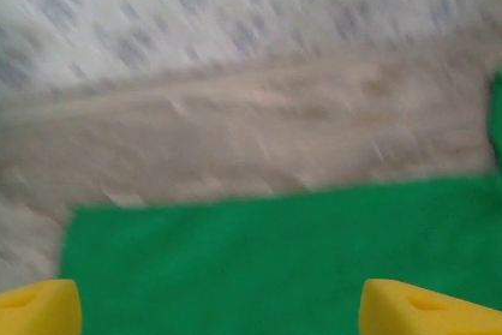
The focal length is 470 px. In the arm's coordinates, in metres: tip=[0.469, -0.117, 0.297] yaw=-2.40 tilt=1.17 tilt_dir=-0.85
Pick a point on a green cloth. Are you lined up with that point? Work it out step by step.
Green cloth: at (221, 307)
Where the gripper would land if it went straight down: below the image
Gap right in the image ≈ 0.011 m
Gap up in the image ≈ 0.095 m
Image right, in the arm's axes = (cos(yaw), sin(yaw)) = (cos(-2.40), sin(-2.40)) = (-0.737, -0.675)
Image up, in the arm's axes = (-sin(yaw), cos(yaw)) = (0.675, -0.737)
Move = gap right * image right + gap up * image up = 0.011 * (-0.737, -0.675) + 0.095 * (0.675, -0.737) = (0.056, -0.077) m
Goal = tip + move = (0.469, -0.117) + (0.056, -0.077) = (0.525, -0.194) m
Length of the move = sqrt(0.056^2 + (-0.077)^2) = 0.095 m
Lined up (within 0.02 m)? 0.095 >= 0.02, so no
